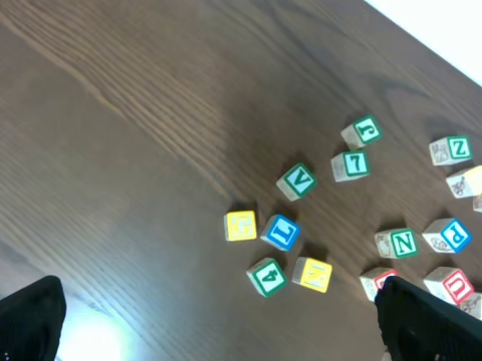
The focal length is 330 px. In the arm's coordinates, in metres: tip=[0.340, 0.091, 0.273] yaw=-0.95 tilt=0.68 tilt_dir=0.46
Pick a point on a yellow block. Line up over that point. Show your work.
Yellow block: pixel (239, 220)
Going straight down, the gripper lands at: (185, 262)
Offset right in the image ≈ 0.057 m
Offset up in the image ≈ 0.045 m
Image right, in the arm's axes = (cos(yaw), sin(yaw)) = (cos(-0.95), sin(-0.95)) = (0.582, -0.813)
Image up, in the arm's axes = (-sin(yaw), cos(yaw)) = (0.813, 0.582)
Move = offset right * image right + offset up * image up = 0.057 * (0.582, -0.813) + 0.045 * (0.813, 0.582) = (0.070, -0.020) m
New position = tip + move = (0.340, 0.091) + (0.070, -0.020) = (0.410, 0.071) m
Length of the move = sqrt(0.070^2 + (-0.020)^2) = 0.073 m
Lined up before moving (within 0.02 m)? 0.073 >= 0.02, so no
